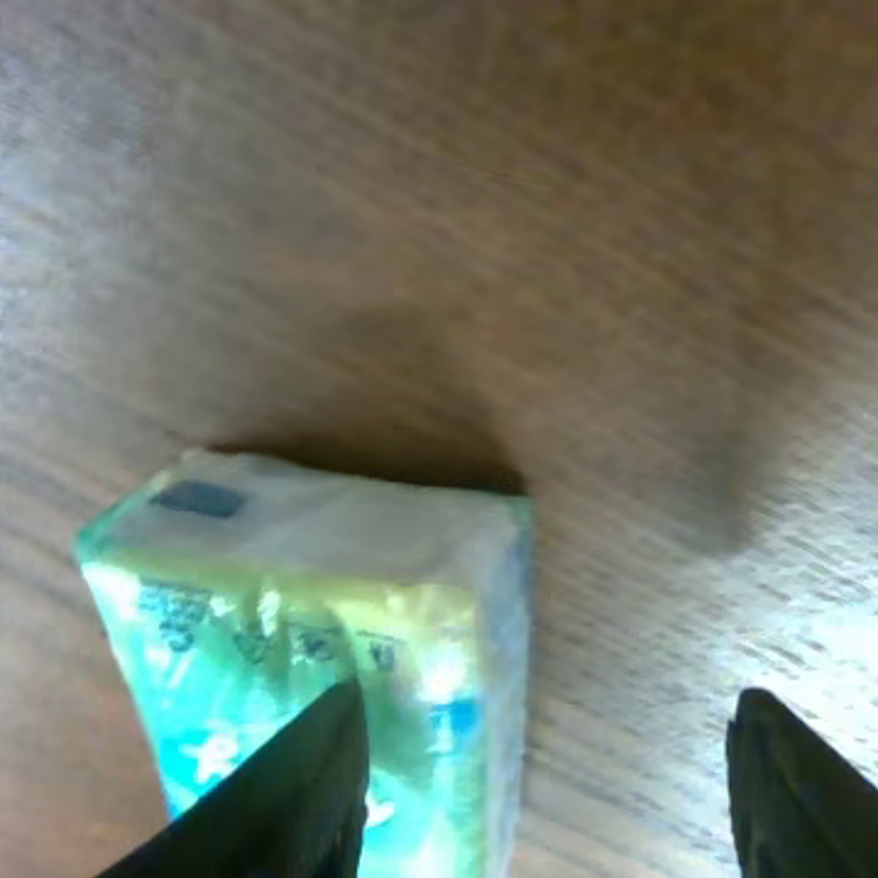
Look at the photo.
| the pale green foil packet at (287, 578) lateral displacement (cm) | left: 2.9 |
